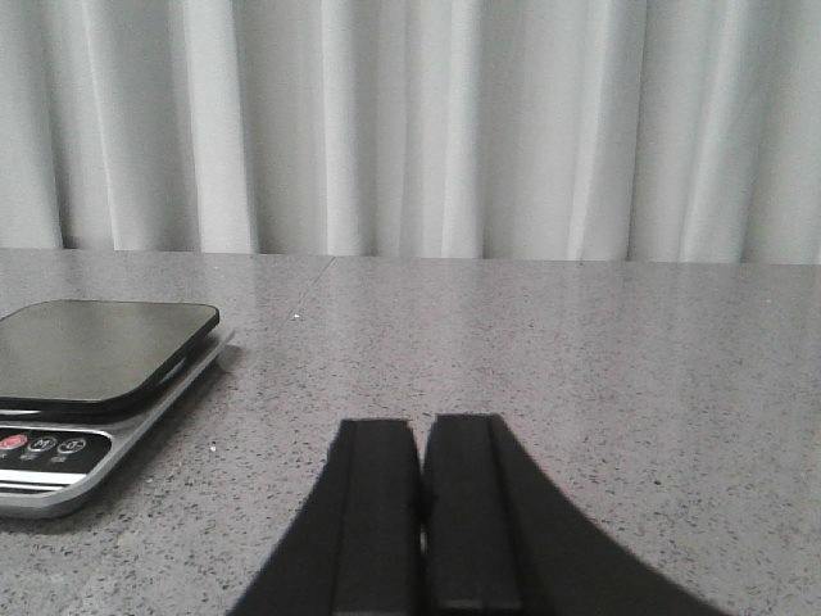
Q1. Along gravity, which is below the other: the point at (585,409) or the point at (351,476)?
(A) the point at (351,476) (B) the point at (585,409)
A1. B

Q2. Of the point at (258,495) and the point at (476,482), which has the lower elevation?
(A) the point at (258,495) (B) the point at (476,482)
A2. A

